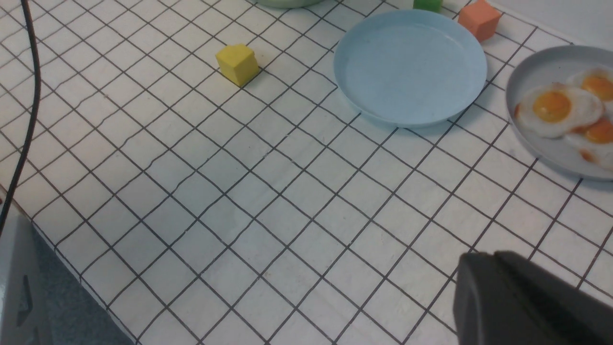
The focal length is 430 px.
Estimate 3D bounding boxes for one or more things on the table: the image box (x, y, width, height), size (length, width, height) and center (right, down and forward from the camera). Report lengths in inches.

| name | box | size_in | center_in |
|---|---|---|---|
| yellow cube | [216, 44, 43, 43] | [1.5, 1.5, 1.4] | [-3.5, -5.4, 22.2] |
| light blue plate | [334, 10, 153, 117] | [7.0, 7.0, 0.6] | [5.1, -5.4, 21.9] |

